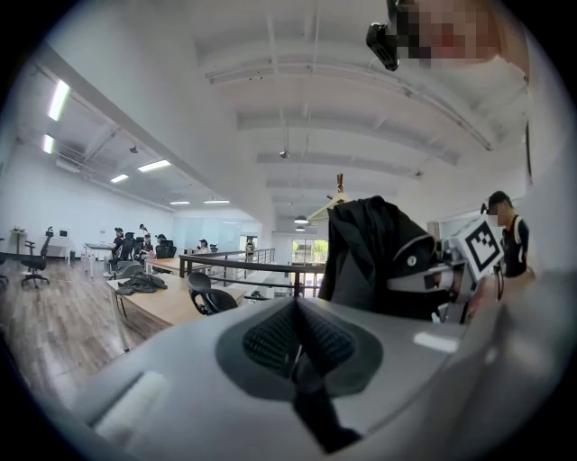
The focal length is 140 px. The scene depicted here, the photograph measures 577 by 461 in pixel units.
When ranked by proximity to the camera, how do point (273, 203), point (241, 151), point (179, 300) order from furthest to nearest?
1. point (273, 203)
2. point (241, 151)
3. point (179, 300)

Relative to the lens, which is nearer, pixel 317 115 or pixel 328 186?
pixel 317 115

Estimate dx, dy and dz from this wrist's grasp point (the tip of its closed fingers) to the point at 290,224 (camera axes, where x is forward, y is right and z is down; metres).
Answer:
(6.421, -0.065, -0.310)

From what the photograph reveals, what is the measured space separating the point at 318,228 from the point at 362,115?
498.6cm

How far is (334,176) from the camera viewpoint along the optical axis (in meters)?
4.632

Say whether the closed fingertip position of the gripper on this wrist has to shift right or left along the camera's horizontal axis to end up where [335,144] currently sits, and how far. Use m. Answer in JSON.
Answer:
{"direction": "right", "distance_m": 1.125}

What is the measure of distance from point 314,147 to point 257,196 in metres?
2.463

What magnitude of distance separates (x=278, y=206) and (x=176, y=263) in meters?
4.868

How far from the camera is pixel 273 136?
114.40 inches

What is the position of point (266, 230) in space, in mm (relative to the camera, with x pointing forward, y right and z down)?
(6030, -1146, 46)

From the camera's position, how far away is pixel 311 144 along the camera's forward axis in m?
3.184

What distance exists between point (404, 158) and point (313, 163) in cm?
279.7

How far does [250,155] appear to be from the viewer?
3.332m

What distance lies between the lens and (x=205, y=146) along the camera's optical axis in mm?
1625

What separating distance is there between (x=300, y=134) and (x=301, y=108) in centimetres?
78.1

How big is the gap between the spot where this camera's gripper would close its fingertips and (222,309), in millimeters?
619

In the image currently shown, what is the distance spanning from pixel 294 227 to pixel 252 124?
15.635ft

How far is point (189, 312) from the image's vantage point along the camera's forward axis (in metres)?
0.705

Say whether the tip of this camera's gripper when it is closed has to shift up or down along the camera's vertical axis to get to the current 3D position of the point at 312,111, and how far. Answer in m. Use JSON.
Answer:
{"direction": "up", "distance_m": 2.309}

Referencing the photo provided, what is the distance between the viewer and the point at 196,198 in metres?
5.527

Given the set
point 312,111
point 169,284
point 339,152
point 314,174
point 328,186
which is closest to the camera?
point 169,284

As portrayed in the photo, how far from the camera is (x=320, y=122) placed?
227.7 cm

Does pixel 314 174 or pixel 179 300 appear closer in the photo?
pixel 179 300

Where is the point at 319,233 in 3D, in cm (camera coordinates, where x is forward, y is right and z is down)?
(647.9, 133.5, 18.0)

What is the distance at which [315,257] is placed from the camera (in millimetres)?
6409

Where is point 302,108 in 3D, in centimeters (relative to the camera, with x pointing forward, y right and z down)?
(204.0, 19.6, -228.1)

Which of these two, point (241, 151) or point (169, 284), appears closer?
point (169, 284)
